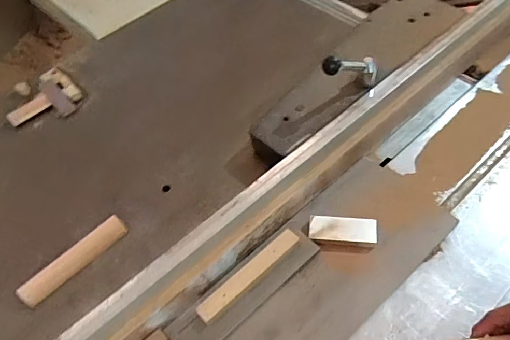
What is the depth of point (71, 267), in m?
0.622
